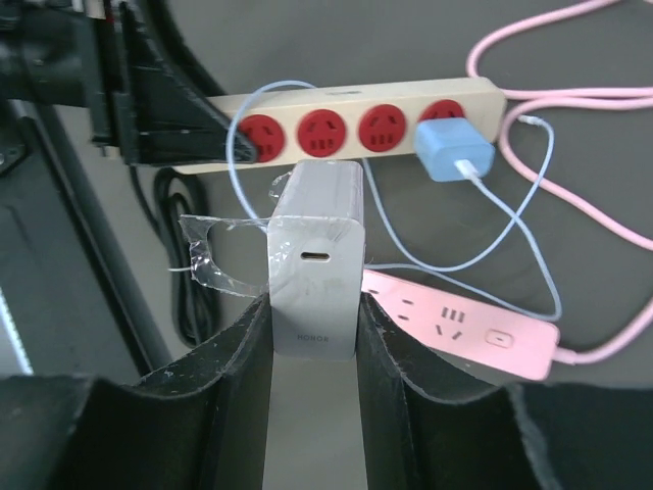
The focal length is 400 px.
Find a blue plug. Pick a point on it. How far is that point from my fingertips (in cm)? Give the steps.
Where the fingertips would meet: pixel (316, 302), depth ≈ 14.9 cm
Blue plug: pixel (445, 142), depth ≈ 26.5 cm
Forward = object depth - fingertip depth = 26.5 - 14.9 = 11.6 cm
Right of the fingertips ≈ 8.3 cm
Down from the fingertips ≈ -9.1 cm
Straight-line distance = √(forward² + right² + down²) = √(11.6² + 8.3² + (-9.1)²) = 16.9 cm
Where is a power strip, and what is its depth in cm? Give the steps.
Location: (495, 337)
Edge pixels: (446, 352), (464, 297)
Size in the image = √((464 - 446)² + (352 - 297)²) = 58 px
Real size ≈ 4.5 cm
Depth = focal length × real size / size in the image = 400 × 4.5 / 58 = 31.0 cm
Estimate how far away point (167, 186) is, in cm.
38.3
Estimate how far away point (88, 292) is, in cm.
41.8
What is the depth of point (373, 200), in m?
0.354
